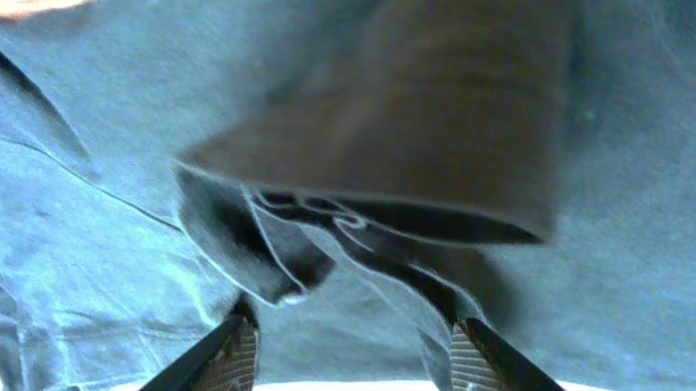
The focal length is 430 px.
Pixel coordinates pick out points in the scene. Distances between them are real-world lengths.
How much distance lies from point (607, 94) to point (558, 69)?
0.054ft

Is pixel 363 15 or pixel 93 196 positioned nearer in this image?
pixel 363 15

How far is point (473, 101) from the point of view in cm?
8.6

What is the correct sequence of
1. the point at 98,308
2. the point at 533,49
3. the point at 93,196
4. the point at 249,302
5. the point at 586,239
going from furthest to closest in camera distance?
the point at 98,308 > the point at 249,302 > the point at 93,196 > the point at 586,239 > the point at 533,49

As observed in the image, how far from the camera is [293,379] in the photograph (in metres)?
0.197

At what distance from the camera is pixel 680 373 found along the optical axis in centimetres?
13.7

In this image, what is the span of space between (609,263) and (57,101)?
0.556 ft

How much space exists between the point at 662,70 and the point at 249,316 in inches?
6.32

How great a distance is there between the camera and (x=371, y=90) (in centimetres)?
9.4

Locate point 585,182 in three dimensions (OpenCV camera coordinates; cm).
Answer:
(6.1, -0.3, 10.9)

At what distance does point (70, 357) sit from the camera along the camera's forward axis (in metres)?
0.217

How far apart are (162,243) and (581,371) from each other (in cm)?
15.6

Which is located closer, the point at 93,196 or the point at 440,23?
the point at 440,23

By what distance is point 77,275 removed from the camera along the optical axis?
195 mm

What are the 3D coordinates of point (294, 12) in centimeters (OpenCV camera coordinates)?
(-1.4, -4.9, 11.3)

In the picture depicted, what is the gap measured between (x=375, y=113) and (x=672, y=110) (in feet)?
0.233

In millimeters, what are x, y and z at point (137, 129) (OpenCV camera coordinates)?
(-64, -20, 131)

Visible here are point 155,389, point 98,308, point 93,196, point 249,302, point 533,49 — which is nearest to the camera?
point 155,389

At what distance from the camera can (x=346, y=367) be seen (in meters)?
0.187

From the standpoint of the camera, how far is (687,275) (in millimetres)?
116

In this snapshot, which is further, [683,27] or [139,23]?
[139,23]

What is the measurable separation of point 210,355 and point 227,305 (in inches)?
4.13

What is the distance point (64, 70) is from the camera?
12.5 centimetres
